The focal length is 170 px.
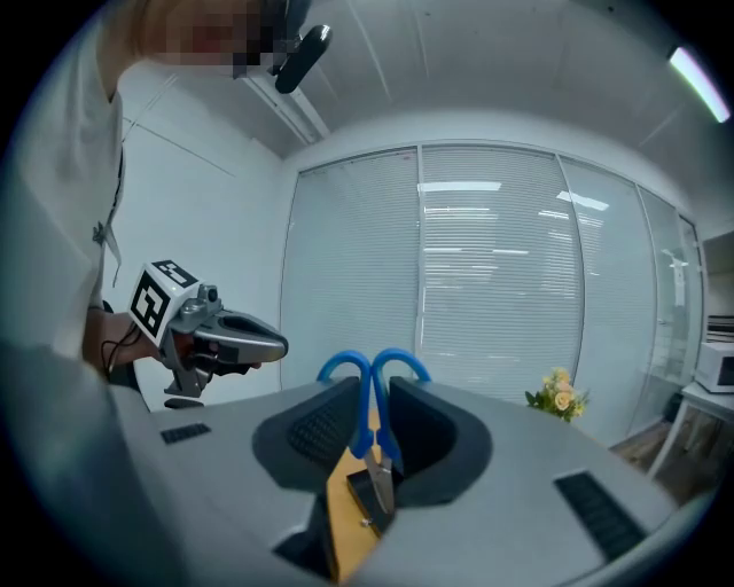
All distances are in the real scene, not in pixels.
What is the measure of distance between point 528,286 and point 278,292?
1677 millimetres

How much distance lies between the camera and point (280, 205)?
1326mm

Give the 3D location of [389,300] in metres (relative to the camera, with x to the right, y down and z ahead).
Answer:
(0.118, 0.051, 1.015)

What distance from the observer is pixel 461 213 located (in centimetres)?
89.3

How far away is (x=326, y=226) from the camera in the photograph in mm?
1183

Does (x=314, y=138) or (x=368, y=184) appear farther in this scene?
(x=314, y=138)

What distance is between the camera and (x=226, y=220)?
980 millimetres

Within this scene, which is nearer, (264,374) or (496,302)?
(496,302)

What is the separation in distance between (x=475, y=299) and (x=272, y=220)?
5.423 ft

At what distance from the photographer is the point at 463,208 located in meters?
0.888

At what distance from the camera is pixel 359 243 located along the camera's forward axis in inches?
43.01

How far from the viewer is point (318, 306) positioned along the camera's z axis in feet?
3.847

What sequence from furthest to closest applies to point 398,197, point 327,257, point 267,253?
point 267,253 > point 327,257 > point 398,197

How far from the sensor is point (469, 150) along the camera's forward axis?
0.868m

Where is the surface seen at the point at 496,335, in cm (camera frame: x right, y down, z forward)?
(69.1, 23.5, 80.8)

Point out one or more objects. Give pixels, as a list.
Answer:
- scissors [371, 425]

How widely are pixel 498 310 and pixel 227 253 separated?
1755 millimetres

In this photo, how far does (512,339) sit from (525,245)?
531 millimetres
